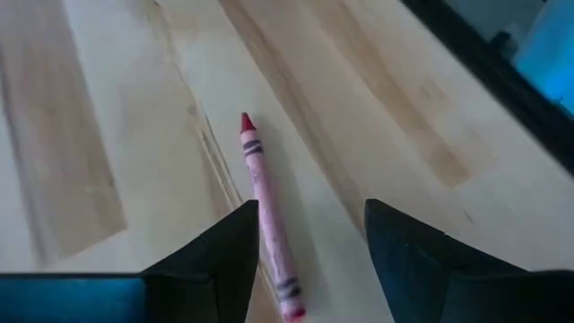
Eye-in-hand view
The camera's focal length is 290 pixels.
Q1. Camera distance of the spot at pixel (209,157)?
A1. 0.141 m, roughly.

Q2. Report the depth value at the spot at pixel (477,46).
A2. About 0.157 m from the camera.

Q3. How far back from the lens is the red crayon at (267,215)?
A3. 0.123 m, roughly.

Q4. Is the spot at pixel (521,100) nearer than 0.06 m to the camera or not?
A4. No.

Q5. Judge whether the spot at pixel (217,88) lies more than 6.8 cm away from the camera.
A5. Yes.

